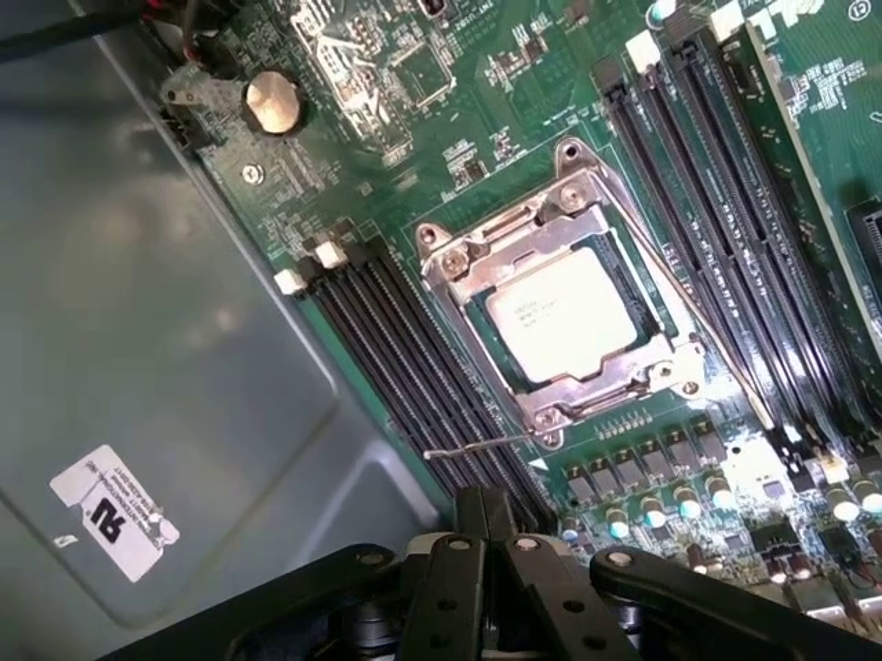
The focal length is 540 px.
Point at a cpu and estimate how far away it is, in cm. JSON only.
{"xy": [565, 316], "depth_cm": 18.8}
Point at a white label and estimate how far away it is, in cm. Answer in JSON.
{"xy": [116, 512], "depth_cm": 12.7}
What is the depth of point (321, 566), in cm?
9.7
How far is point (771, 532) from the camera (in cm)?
21.0
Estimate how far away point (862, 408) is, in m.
0.18
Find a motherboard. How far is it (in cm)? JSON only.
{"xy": [454, 150], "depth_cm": 18.4}
